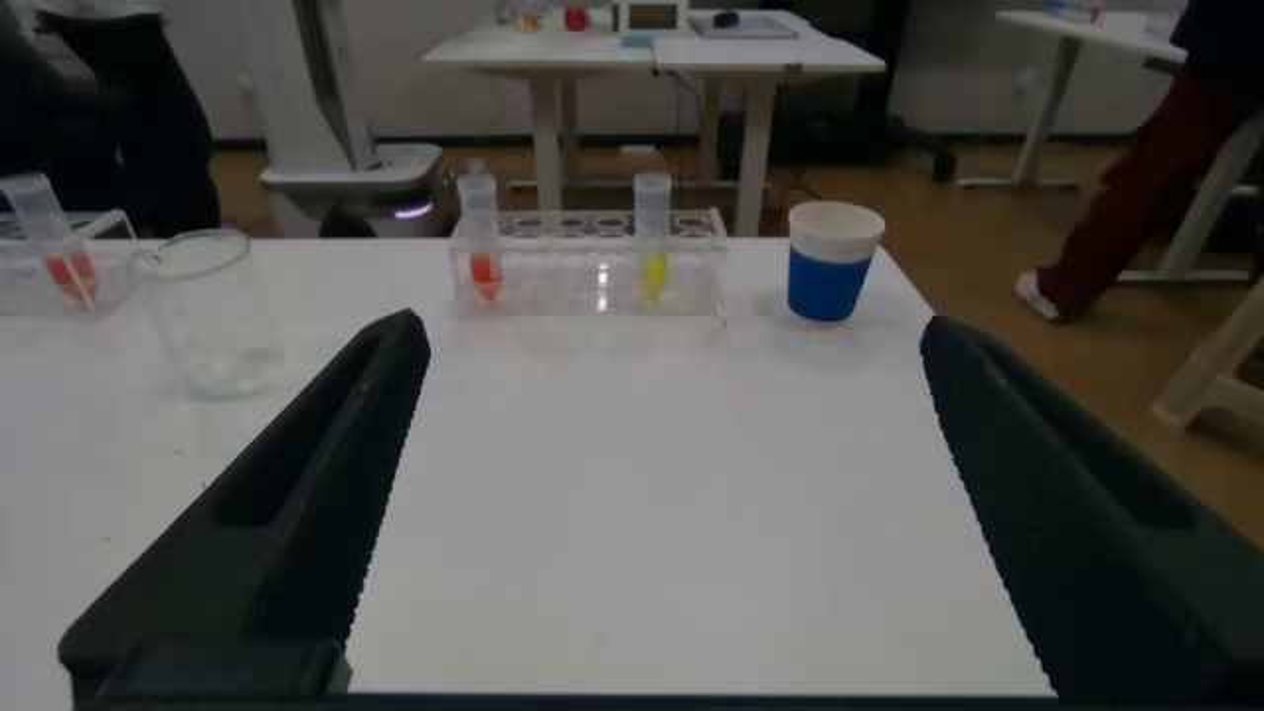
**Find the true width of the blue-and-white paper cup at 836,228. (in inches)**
about 2.5 inches

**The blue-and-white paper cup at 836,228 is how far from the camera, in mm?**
about 555 millimeters

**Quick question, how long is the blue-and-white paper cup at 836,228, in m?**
about 0.104 meters

